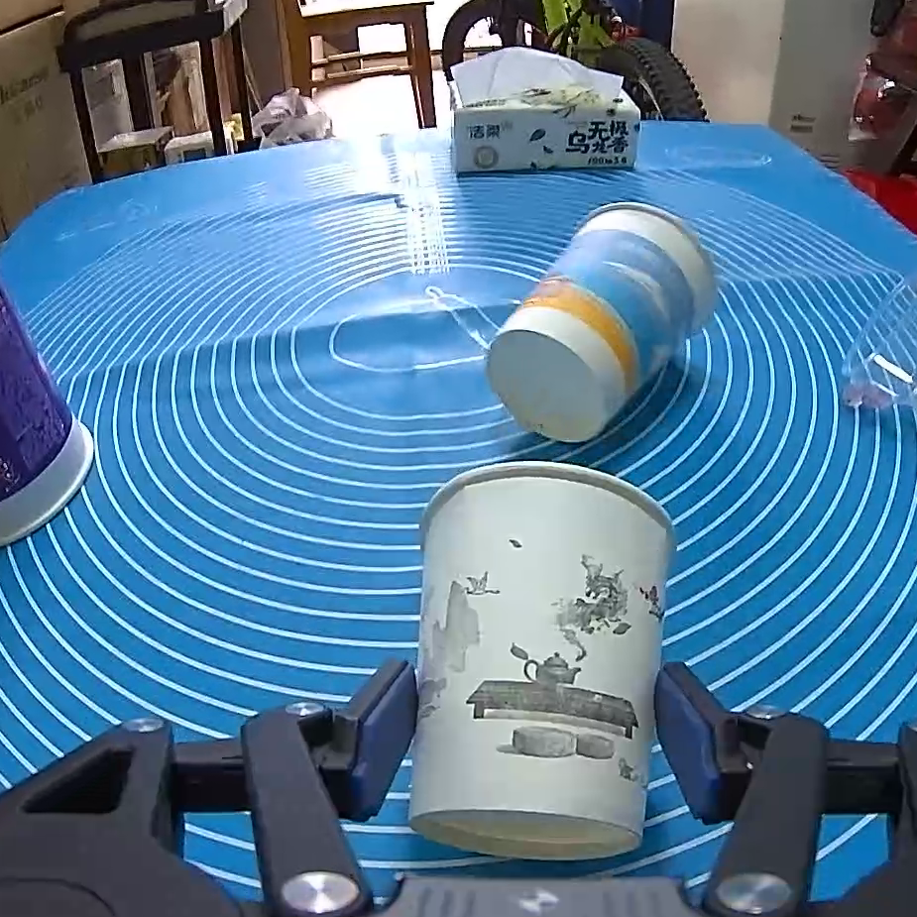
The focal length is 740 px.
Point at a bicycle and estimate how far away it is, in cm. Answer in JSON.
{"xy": [541, 7], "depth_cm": 123.5}
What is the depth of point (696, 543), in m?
0.246
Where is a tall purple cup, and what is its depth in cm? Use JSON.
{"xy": [2, 450], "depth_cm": 22.1}
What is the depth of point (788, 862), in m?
0.063
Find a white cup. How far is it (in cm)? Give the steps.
Pixel: (547, 562)
Edge pixels: (525, 856), (552, 463)
Size in the image = √((552 - 525)² + (856 - 463)²) = 394 px
Physical size ≈ 8.5 cm
Depth = focal length · physical size / size in the image = 740 · 8.5 / 394 = 16.0 cm
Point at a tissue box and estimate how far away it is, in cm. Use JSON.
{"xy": [564, 128], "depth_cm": 47.6}
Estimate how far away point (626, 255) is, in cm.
26.2
